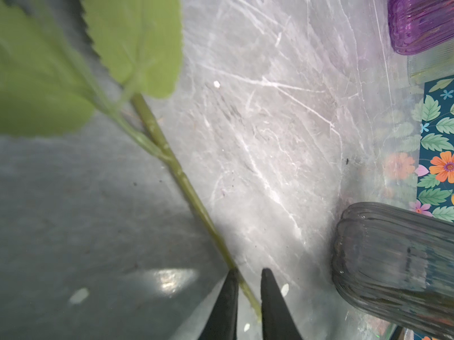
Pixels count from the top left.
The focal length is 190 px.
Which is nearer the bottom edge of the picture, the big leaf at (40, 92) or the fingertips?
the fingertips
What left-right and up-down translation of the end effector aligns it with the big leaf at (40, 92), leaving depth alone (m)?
left by 0.060 meters, up by 0.083 meters
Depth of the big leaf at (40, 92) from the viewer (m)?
0.055 meters
